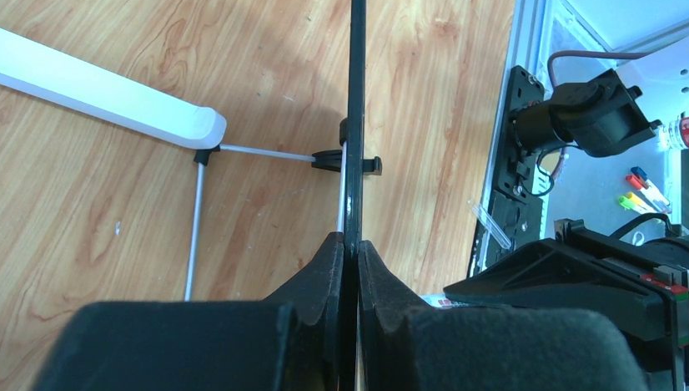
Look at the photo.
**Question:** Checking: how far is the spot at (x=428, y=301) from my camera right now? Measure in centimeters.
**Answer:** 38.5cm

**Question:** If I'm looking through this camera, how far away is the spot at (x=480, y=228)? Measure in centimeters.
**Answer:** 44.7cm

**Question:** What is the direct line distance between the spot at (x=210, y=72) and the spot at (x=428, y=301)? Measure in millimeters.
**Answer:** 309mm

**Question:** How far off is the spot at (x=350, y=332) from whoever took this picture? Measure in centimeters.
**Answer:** 11.1cm

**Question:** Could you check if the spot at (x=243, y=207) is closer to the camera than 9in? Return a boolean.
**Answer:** false

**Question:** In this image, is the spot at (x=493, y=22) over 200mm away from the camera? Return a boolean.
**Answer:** true

